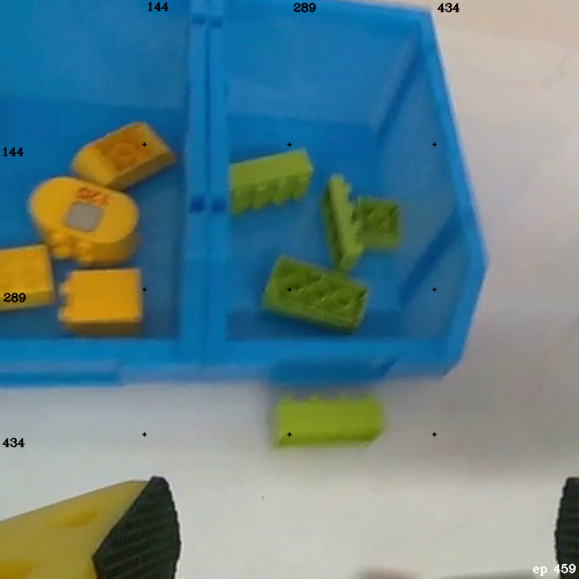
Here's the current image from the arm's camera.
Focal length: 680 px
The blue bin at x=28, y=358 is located 299 millimeters from the end effector's fingertips.
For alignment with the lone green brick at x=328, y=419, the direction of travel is left.
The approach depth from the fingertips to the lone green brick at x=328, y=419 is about 245 millimeters.
